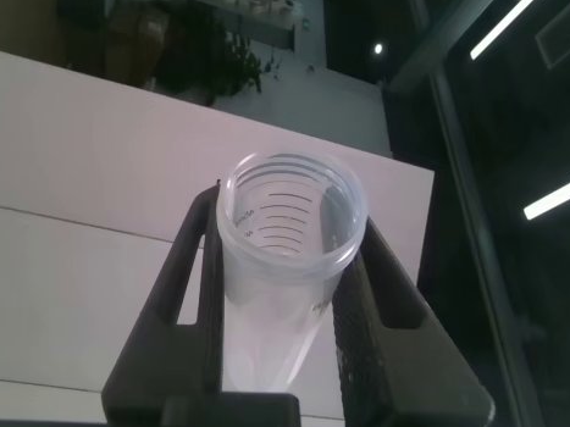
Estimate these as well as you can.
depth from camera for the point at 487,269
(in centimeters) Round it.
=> 338 cm.
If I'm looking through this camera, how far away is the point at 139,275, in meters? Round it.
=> 0.97 m.
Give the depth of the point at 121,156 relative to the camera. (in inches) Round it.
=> 41 in.
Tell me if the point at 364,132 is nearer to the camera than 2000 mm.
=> No.
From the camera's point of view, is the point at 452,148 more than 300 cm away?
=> Yes.
